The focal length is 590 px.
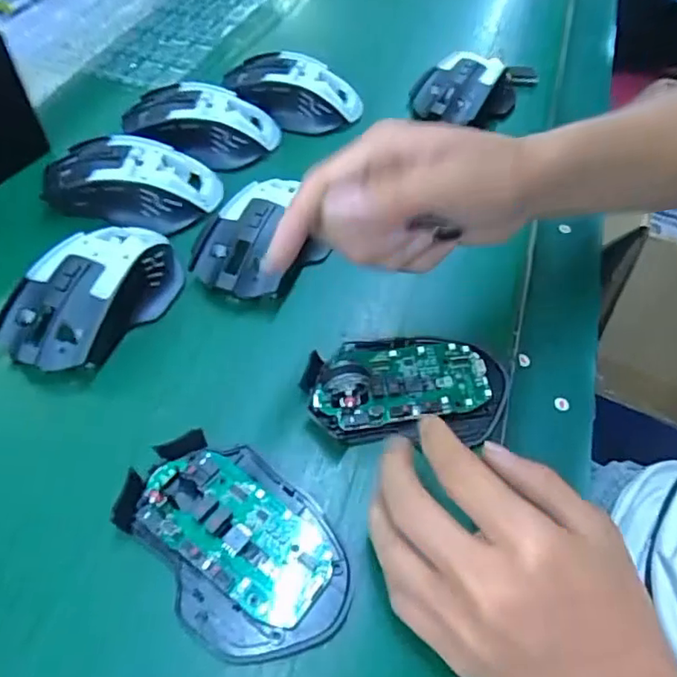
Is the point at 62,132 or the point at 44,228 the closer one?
the point at 44,228

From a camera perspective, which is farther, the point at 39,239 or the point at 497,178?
the point at 39,239

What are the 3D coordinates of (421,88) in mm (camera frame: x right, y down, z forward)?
(72, -215, 497)

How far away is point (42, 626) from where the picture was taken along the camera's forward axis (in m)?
0.290

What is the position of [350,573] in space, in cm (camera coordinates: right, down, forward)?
(0.6, 10.9, 28.0)

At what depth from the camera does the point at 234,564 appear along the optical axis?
277 mm

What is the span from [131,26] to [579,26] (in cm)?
46.2

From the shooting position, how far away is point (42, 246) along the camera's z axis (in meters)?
0.402

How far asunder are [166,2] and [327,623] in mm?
591

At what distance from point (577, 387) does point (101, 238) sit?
300 millimetres

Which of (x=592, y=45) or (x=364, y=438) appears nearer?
(x=364, y=438)

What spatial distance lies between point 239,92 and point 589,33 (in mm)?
402

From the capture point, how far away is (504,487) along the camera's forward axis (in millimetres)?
233

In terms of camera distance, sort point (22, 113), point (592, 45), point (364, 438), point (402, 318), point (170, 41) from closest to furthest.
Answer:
1. point (364, 438)
2. point (402, 318)
3. point (22, 113)
4. point (170, 41)
5. point (592, 45)

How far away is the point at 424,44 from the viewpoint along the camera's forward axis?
88.3 centimetres

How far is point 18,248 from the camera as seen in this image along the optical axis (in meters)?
0.398

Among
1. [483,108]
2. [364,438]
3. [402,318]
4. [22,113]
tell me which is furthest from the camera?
[483,108]

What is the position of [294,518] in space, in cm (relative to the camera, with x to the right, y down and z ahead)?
(-2.1, 8.7, 29.3)

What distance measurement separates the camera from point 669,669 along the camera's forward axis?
0.209 m

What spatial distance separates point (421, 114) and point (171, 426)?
1.057 feet

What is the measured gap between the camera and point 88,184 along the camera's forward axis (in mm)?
393

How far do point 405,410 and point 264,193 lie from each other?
177 mm

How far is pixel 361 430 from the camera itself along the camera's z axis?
1.058 ft
